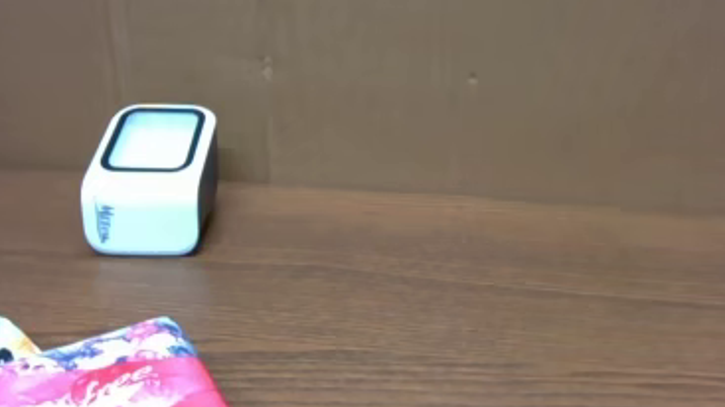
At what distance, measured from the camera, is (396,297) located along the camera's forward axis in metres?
0.467

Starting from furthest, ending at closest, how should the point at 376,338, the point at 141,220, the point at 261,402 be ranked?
the point at 141,220 > the point at 376,338 > the point at 261,402

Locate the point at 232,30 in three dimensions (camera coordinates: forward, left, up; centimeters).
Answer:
(60.4, 12.0, 16.0)

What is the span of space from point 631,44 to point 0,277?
1.803 ft

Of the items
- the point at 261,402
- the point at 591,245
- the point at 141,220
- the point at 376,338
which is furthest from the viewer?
the point at 591,245

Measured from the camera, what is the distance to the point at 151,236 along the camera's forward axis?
1.665ft

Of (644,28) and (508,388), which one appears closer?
(508,388)

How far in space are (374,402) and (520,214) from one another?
11.52 inches

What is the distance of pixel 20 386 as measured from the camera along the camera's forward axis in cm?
29.2

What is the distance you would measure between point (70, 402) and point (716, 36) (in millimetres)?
565

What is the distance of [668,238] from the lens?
0.562 metres

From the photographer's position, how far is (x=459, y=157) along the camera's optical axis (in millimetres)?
628

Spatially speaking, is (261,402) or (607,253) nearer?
(261,402)

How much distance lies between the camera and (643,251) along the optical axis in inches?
21.16

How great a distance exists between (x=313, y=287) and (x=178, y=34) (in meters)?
0.291

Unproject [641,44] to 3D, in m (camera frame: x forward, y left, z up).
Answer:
(0.561, -0.249, 0.142)

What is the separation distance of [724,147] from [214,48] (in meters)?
0.491

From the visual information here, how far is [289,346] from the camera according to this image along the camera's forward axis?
413 millimetres

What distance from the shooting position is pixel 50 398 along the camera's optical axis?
28.5 cm

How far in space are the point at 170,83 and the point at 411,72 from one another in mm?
235

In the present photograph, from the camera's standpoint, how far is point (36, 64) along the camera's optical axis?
644 millimetres

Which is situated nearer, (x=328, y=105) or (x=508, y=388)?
(x=508, y=388)

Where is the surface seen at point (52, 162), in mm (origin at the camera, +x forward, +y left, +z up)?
(688, 325, 42)
